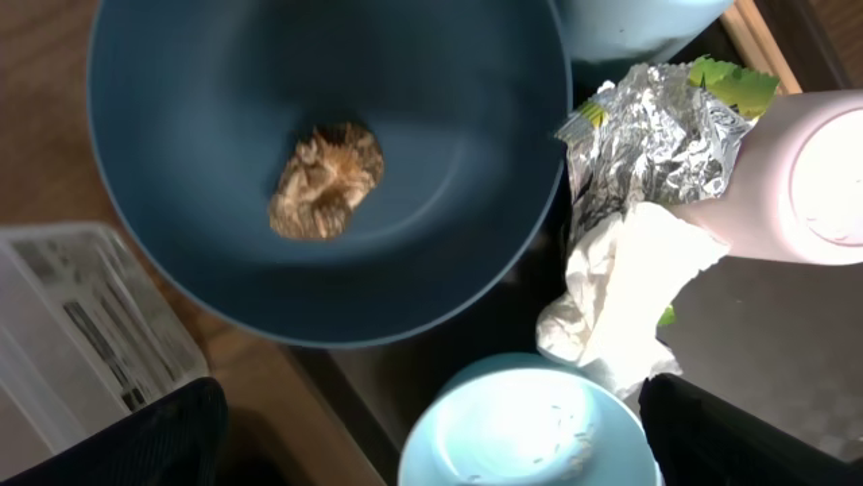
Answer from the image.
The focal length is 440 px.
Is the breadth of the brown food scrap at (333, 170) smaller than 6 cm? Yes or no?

Yes.

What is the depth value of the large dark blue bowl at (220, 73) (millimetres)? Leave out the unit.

212

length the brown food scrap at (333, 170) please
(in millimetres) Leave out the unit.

60

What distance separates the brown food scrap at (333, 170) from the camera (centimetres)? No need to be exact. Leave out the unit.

21

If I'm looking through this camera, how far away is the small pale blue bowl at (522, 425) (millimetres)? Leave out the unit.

238

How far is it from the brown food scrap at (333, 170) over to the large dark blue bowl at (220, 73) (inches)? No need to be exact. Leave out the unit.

3

